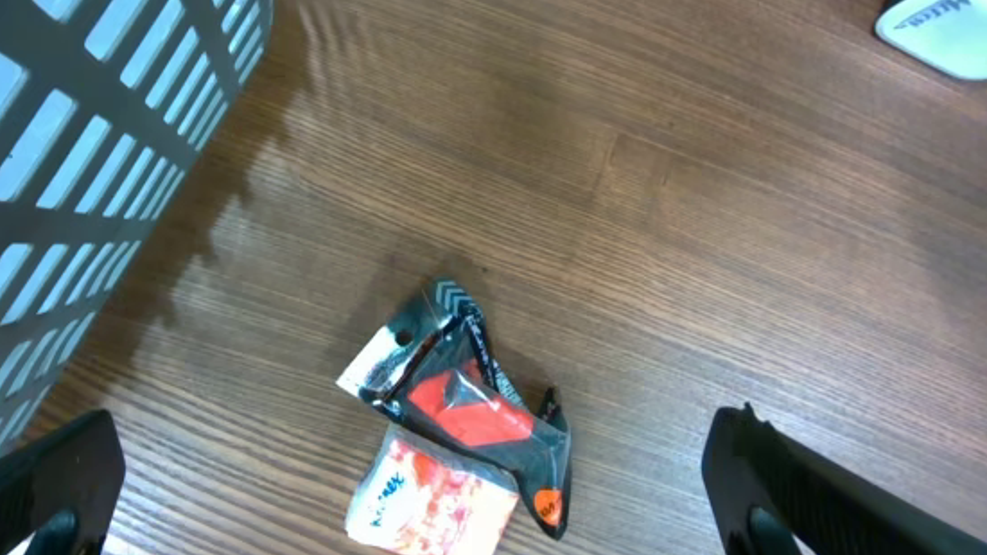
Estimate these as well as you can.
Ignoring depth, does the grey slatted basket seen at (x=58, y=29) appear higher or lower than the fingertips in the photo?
In the photo, the grey slatted basket seen at (x=58, y=29) appears higher than the fingertips.
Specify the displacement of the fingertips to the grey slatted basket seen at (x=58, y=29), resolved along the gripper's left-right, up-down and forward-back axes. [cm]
The move is 6.5 centimetres to the left, 5.9 centimetres up and 4.2 centimetres forward.
